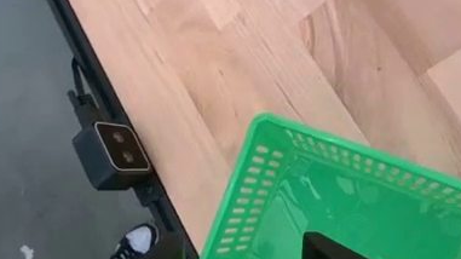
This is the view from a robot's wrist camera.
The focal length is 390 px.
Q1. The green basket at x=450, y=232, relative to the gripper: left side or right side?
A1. Right

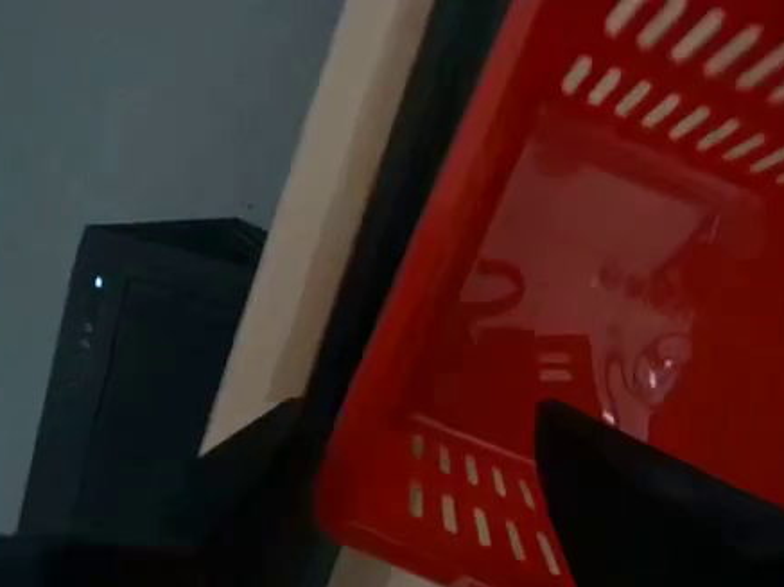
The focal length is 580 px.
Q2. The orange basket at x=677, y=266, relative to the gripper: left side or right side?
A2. Right

